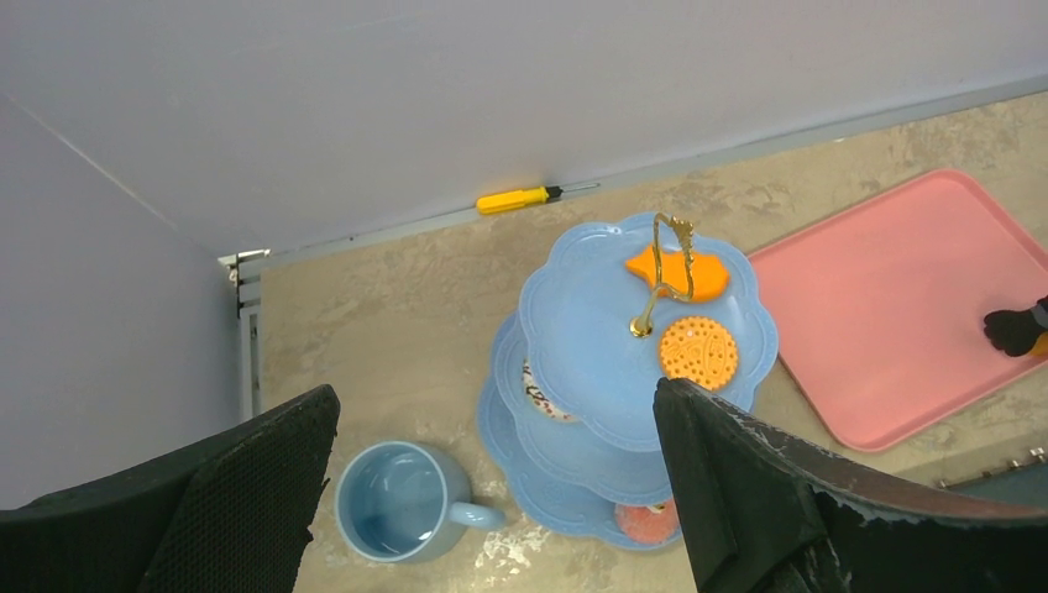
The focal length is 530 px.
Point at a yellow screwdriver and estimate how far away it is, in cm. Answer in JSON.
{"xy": [511, 200], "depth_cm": 61.9}
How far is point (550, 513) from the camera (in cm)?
46.4
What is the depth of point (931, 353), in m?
0.517
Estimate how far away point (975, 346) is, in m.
0.517
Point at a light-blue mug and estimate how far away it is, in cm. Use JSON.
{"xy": [405, 512], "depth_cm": 47.5}
